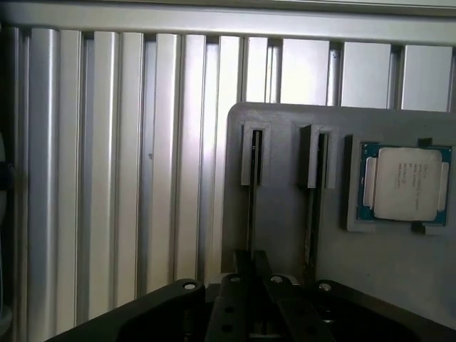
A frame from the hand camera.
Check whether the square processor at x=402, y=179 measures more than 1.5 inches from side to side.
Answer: Yes.
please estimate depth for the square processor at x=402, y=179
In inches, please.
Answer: The depth is 6.2 inches.
